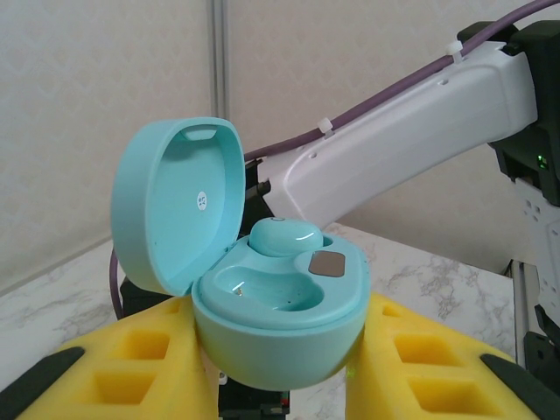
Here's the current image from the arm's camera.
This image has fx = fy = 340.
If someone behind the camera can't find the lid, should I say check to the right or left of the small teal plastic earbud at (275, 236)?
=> Left
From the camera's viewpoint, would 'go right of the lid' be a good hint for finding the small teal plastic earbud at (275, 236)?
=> Yes
